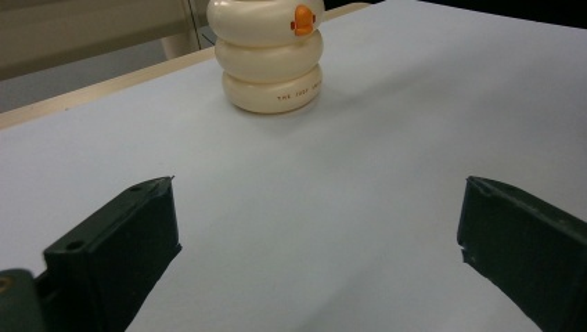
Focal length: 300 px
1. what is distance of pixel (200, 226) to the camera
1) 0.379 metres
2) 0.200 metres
2
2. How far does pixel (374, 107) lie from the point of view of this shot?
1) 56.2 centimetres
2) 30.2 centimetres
2
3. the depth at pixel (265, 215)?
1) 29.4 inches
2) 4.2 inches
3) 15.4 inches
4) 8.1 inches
4
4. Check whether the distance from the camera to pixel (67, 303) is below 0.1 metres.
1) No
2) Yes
2
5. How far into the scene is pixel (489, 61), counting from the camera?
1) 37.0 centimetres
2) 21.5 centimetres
1
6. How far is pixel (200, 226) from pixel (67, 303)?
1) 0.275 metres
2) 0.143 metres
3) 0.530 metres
2
